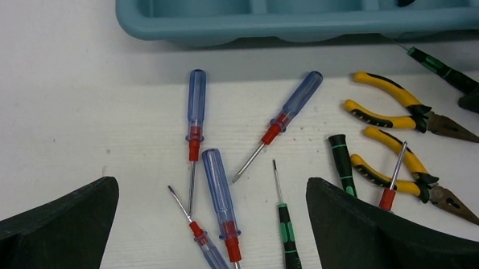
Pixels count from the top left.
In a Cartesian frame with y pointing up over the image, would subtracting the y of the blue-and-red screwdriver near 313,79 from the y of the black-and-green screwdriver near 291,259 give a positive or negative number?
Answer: negative
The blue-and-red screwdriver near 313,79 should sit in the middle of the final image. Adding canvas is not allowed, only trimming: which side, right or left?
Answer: left
